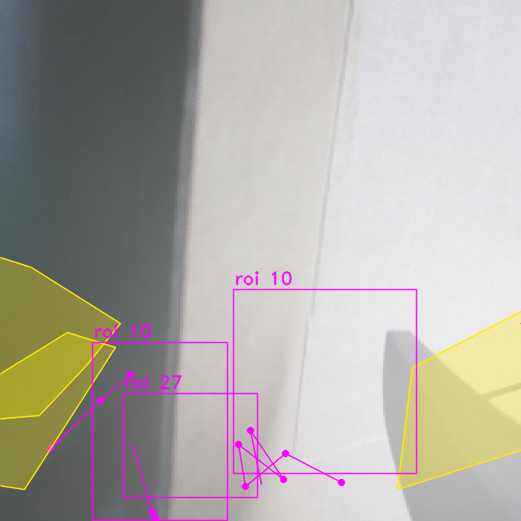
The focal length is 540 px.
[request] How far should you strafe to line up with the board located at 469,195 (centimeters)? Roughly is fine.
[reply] 7 right
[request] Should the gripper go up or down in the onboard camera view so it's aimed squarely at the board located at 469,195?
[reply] up
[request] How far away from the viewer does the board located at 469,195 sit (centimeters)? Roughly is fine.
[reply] 20
